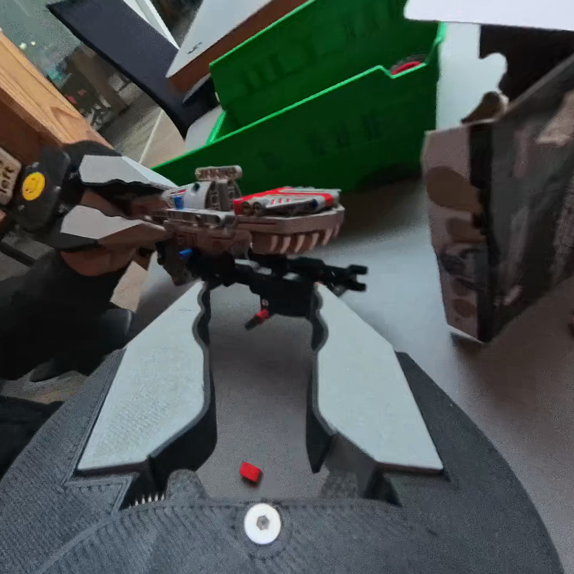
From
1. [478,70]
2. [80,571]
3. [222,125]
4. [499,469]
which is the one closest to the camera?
[80,571]

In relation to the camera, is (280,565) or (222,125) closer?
(280,565)

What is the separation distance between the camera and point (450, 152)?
0.368 ft

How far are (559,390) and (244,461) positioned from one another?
0.189 meters

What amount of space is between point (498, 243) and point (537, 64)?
0.146 meters

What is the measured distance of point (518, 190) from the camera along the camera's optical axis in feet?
0.383

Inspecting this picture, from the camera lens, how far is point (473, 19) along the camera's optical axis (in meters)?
0.121

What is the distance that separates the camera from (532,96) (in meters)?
0.095

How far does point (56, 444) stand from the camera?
0.058 meters

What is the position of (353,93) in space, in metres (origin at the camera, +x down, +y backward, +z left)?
(-0.133, -0.232, -0.044)

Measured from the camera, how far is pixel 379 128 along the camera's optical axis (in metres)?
0.254

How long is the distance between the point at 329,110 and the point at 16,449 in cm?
45.2

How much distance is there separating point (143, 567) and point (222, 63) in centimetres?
51.5

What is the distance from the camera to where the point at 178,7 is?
496.7 centimetres

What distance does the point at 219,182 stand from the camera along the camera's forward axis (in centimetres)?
19.2

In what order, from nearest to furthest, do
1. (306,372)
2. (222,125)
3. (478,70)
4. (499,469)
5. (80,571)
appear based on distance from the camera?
1. (80,571)
2. (499,469)
3. (306,372)
4. (478,70)
5. (222,125)

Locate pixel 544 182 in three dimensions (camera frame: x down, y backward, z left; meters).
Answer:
(-0.036, -0.121, -0.090)

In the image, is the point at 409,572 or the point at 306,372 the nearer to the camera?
the point at 409,572

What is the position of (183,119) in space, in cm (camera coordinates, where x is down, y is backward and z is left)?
(-58.0, -110.2, 37.5)

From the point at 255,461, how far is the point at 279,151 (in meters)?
0.257

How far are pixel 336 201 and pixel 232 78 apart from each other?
369mm

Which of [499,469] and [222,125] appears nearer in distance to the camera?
[499,469]

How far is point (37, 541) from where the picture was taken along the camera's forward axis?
4.3cm
